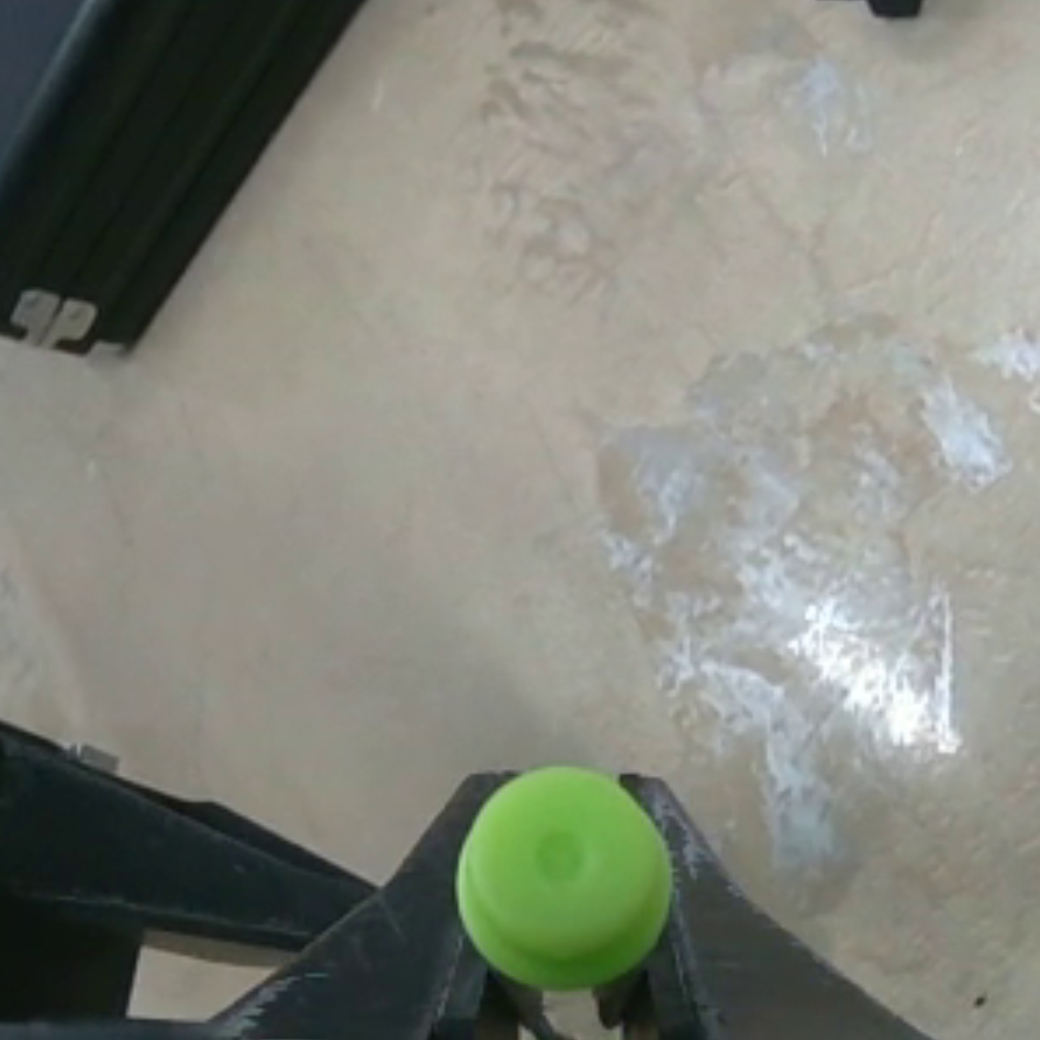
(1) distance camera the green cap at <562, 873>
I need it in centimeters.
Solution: 8.4 cm
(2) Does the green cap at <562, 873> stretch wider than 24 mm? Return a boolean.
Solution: false
